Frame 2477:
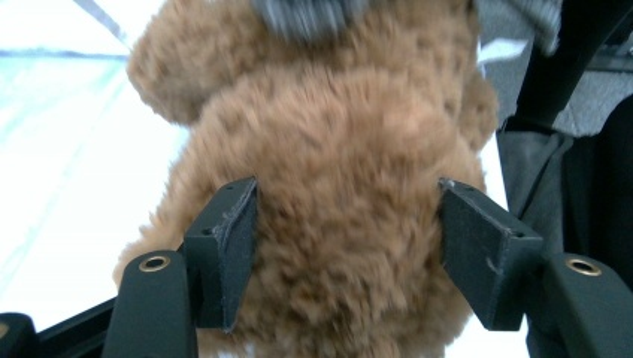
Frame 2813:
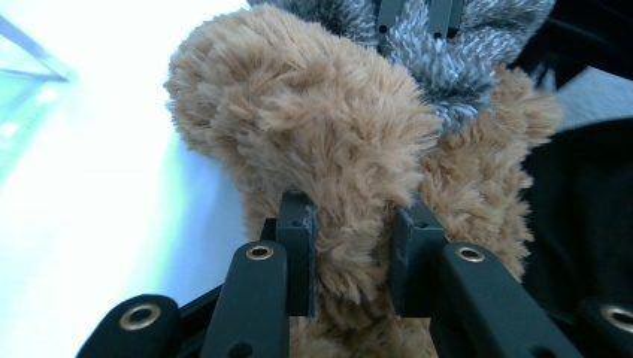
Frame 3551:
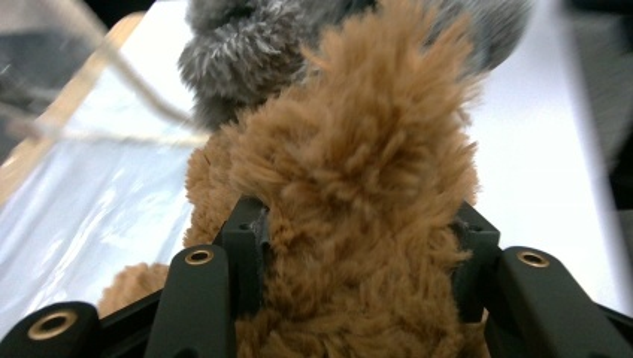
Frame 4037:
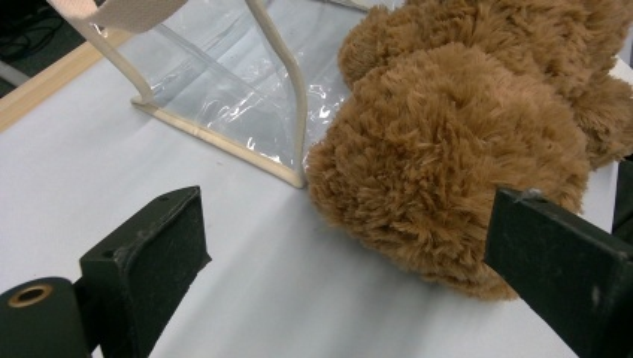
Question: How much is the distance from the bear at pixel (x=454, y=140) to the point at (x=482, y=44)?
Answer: 2.3 inches.

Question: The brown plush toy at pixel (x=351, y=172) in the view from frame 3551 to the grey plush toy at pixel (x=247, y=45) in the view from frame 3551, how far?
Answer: 3.4 inches.

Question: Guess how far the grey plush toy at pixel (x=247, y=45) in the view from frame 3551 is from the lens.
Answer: 5.4 inches.

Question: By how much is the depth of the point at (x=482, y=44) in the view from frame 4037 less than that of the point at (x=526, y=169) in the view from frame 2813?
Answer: 7.3 inches.

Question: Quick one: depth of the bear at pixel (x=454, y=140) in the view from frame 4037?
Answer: 5.1 inches.

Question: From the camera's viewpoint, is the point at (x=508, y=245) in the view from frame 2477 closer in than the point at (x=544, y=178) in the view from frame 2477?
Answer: Yes.

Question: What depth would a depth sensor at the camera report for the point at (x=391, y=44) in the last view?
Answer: 7.6 inches.

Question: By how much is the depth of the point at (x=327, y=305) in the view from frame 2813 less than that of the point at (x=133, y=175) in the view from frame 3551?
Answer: 8.1 inches.

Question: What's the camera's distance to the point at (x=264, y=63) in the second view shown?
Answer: 3.7 inches.

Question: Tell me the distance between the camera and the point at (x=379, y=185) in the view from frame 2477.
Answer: 3.5 inches.

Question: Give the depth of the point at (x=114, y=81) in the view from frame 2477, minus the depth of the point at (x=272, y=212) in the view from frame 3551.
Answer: 7.5 inches.

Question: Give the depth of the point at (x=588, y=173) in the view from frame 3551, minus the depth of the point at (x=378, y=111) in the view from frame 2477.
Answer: 5.0 inches.

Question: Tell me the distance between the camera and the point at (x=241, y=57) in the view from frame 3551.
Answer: 5.5 inches.

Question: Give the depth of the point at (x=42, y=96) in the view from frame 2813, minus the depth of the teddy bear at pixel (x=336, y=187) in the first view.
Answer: 6.0 inches.

